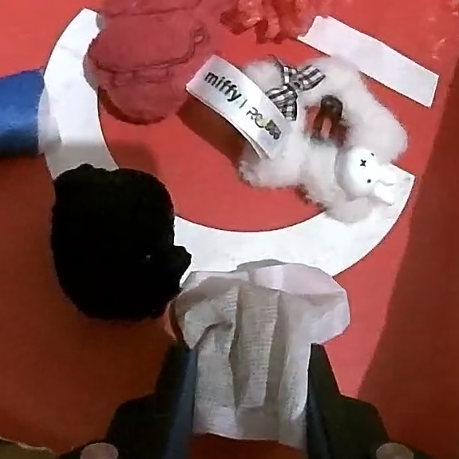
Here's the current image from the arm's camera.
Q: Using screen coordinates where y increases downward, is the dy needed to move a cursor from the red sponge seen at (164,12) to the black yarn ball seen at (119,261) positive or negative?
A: positive
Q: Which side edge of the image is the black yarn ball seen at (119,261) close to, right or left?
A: left
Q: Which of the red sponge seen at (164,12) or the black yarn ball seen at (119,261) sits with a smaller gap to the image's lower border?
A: the black yarn ball
